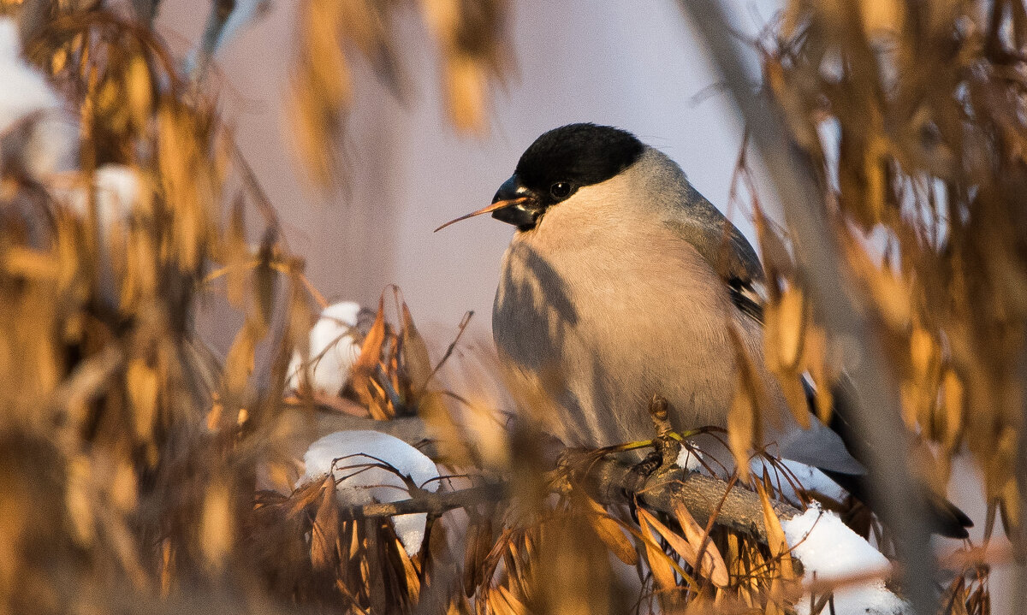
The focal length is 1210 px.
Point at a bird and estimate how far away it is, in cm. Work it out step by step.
Position in the image: (638, 304)
Endpoints: (510, 177), (966, 534)
Apparent span = sqrt((966 - 510)^2 + (534 - 177)^2) = 579 px
True span: about 13.5 cm
Depth = focal length * true span / apparent span = 1210 * 13.5 / 579 = 28.2 cm
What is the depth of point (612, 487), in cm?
25.3
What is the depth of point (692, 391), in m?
0.270
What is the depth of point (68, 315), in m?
0.227
